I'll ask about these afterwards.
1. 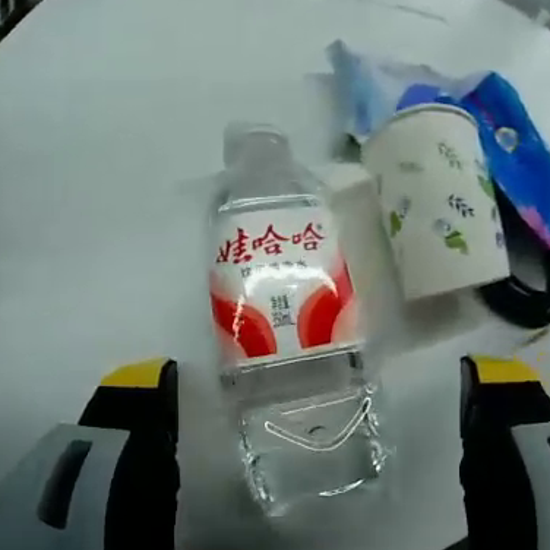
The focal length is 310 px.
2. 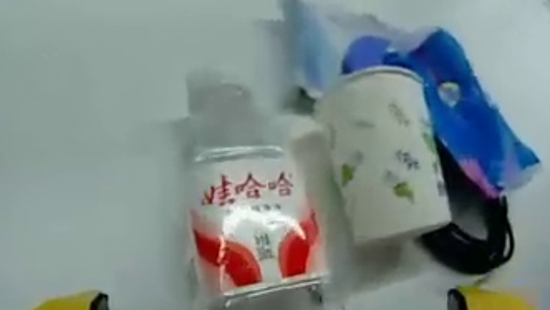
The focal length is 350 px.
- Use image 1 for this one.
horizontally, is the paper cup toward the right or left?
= right
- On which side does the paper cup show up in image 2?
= right
